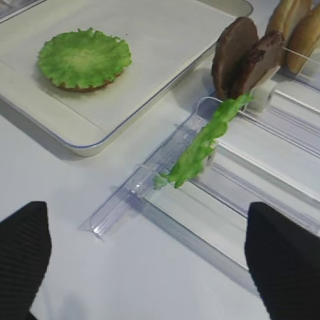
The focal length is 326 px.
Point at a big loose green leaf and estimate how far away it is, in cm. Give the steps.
Pixel: (202, 143)
Endpoints: (170, 183), (250, 93)
Apparent size = √((250 - 170)² + (183 - 93)²) = 120 px
Actual size ≈ 9.5 cm
Distance = focal length · actual size / apparent size = 326 · 9.5 / 120 = 25.8 cm
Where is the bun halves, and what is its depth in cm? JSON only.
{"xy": [306, 23], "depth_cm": 37.4}
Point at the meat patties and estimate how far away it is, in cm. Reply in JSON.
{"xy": [245, 56], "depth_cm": 32.8}
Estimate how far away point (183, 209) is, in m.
0.315
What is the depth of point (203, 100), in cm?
40.5
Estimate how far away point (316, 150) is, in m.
0.361
